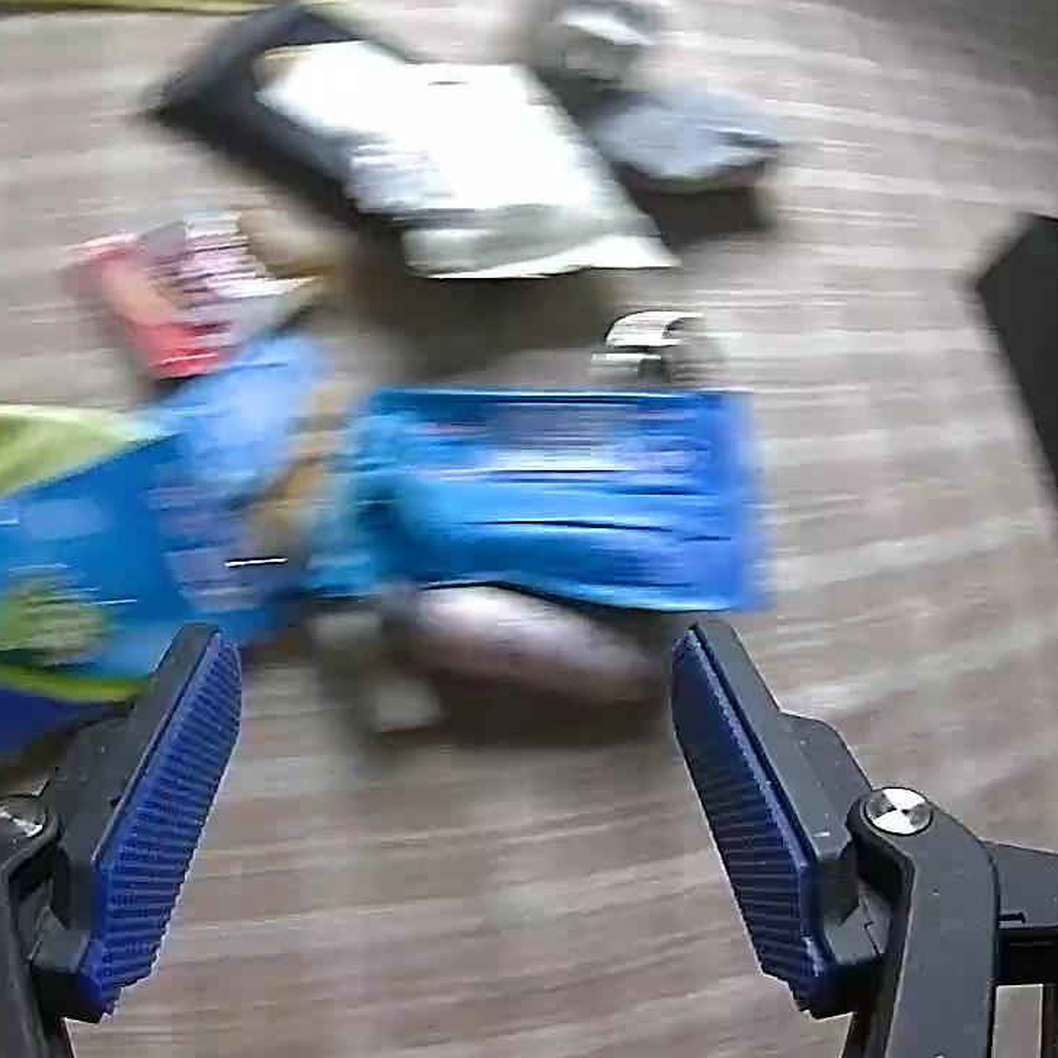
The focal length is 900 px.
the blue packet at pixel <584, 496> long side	110 millimeters
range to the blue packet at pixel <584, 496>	230 millimeters
